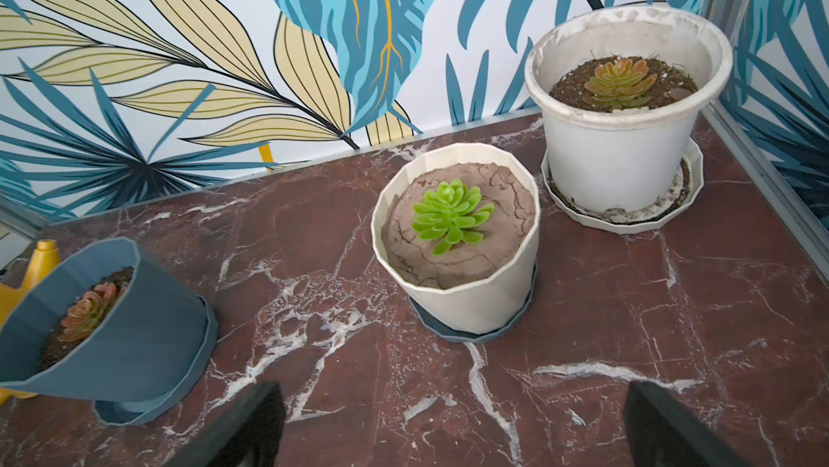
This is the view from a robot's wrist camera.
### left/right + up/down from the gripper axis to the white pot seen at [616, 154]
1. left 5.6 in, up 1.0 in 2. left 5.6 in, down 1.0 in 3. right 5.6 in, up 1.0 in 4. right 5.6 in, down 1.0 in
4. right 5.6 in, down 1.0 in

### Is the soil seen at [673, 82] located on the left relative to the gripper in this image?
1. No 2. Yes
1. No

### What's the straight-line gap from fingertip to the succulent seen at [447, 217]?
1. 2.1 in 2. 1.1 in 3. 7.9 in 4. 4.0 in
3. 7.9 in

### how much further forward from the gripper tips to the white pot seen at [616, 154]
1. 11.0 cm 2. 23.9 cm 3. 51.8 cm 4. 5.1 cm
2. 23.9 cm

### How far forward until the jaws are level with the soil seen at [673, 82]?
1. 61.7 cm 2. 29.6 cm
2. 29.6 cm

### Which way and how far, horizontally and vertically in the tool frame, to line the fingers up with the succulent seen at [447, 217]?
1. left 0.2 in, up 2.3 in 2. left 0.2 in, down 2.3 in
2. left 0.2 in, down 2.3 in

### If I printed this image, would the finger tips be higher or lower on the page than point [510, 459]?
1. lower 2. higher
2. higher

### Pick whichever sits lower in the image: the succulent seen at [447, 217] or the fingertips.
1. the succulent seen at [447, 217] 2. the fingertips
2. the fingertips

